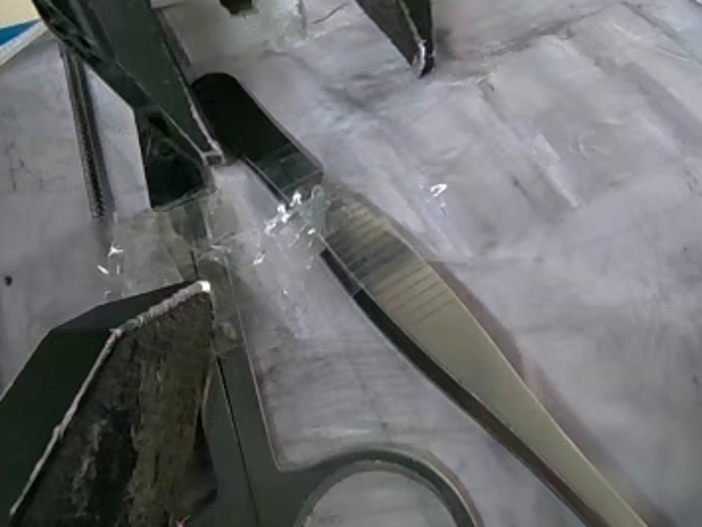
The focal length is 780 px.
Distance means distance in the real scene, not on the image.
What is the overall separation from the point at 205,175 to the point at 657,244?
7.2cm

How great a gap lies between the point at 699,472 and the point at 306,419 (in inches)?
1.92

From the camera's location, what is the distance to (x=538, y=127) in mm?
129

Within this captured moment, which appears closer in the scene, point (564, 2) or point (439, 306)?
point (439, 306)

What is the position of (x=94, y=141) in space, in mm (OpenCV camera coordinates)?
(-45, -22, 141)

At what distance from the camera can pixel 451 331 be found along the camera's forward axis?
10.6 cm

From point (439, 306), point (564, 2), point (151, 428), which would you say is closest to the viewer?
point (151, 428)

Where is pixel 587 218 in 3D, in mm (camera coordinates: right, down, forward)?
(36, -7, 115)

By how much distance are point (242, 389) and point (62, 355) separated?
34 millimetres

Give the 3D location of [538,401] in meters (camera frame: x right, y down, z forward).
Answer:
(0.024, 0.018, 0.099)

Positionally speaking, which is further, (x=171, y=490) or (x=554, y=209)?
(x=554, y=209)

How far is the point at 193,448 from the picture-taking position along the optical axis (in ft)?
0.32

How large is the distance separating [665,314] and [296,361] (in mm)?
51

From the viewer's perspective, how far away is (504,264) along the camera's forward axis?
112 mm

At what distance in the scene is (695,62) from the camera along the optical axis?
13.4 cm

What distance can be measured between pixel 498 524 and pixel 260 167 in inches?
2.67

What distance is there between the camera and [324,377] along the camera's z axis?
0.10 m

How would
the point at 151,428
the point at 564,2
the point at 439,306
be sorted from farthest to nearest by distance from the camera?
the point at 564,2 → the point at 439,306 → the point at 151,428

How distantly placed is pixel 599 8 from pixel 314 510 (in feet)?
0.36

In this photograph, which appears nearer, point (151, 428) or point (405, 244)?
point (151, 428)

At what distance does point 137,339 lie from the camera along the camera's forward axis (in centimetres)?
8.1

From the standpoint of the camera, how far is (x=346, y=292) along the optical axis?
113 millimetres

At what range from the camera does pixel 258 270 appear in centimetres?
11.7
